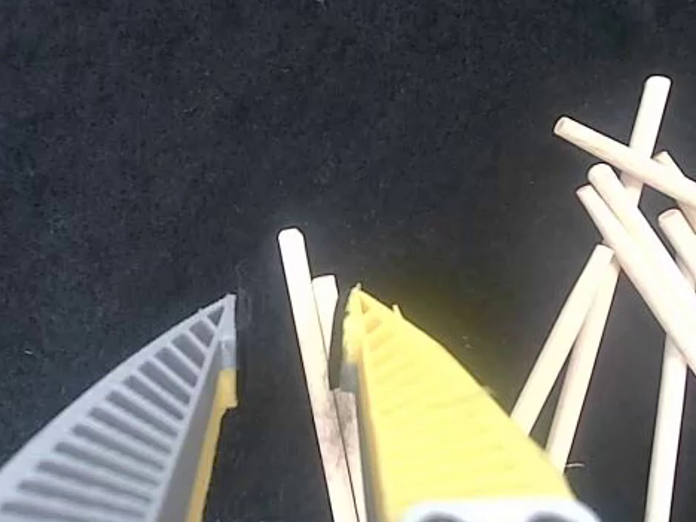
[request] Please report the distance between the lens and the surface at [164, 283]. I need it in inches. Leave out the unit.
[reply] 6.1
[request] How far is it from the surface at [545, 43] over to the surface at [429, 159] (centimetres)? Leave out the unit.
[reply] 4.1
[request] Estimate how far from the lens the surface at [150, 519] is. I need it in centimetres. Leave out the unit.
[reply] 8.0
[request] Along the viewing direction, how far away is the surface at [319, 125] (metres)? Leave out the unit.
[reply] 0.160
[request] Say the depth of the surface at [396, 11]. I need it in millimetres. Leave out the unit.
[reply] 161
